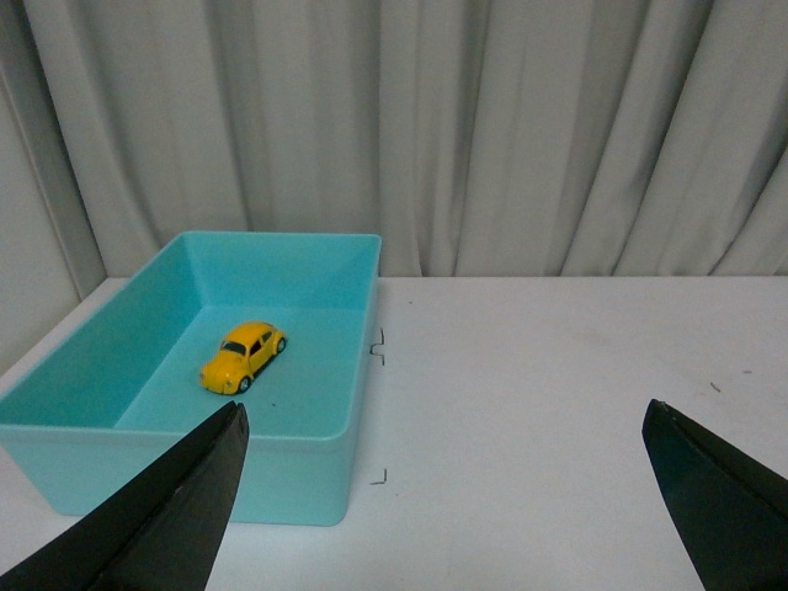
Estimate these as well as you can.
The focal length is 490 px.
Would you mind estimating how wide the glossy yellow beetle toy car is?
about 4.7cm
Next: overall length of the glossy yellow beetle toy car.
about 8.3cm
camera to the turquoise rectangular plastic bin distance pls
about 43.5cm
